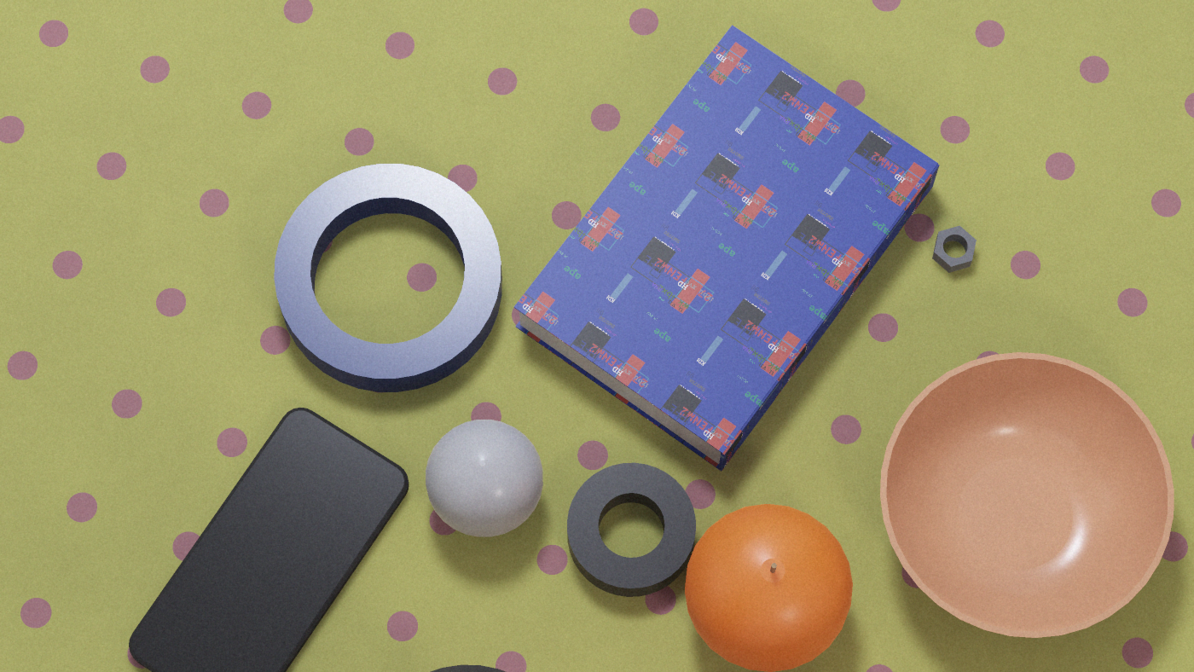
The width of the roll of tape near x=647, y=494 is 0.06 metres.
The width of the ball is 0.06 metres.
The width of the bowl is 0.14 metres.
